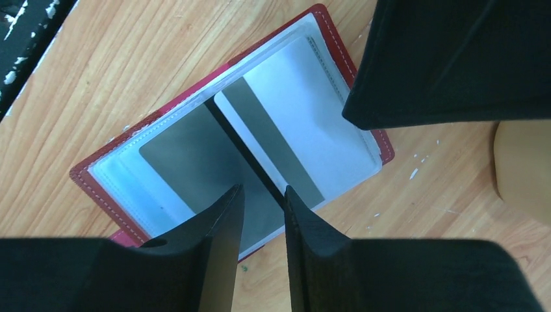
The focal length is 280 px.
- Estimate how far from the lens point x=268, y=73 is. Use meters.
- 0.138 meters
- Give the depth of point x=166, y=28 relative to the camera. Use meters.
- 0.137 meters
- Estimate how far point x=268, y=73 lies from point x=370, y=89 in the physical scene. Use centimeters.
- 5.4 centimeters
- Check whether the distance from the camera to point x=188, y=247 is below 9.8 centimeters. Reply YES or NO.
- YES
